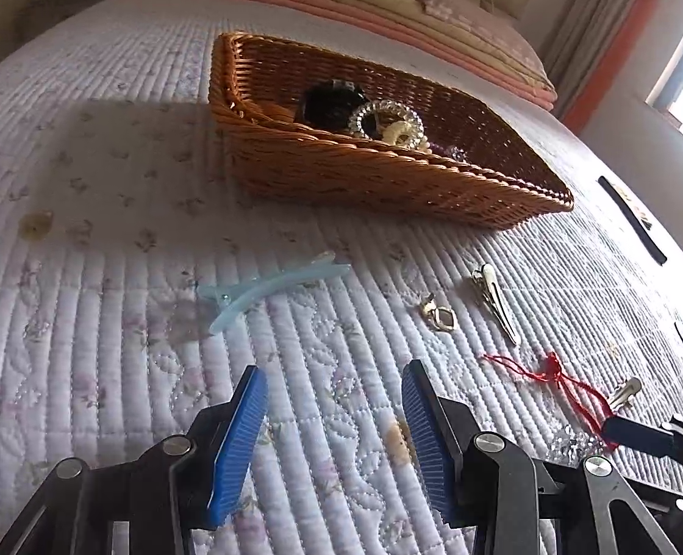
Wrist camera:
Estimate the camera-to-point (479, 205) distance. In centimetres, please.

26.2 centimetres

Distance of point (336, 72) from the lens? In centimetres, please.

30.3 centimetres

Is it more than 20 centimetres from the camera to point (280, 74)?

yes

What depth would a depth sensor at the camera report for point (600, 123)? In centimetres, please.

166.2 centimetres

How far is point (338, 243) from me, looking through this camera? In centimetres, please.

21.8 centimetres

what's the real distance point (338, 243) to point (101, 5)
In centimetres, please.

75.2 centimetres

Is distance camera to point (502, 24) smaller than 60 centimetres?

no

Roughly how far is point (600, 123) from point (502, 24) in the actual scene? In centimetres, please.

94.4 centimetres

